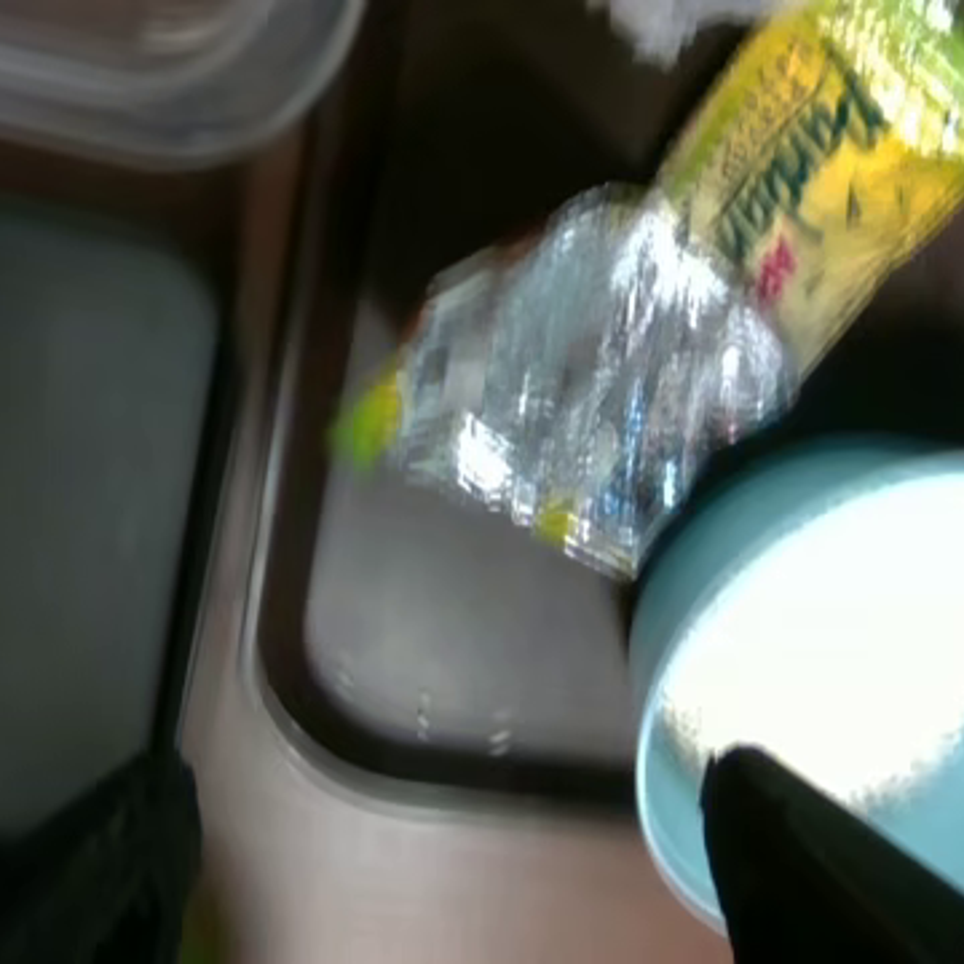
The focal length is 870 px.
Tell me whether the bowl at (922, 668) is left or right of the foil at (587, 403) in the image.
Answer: right
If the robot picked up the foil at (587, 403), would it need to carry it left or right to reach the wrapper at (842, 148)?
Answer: right
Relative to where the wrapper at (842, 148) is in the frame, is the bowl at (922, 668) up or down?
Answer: down
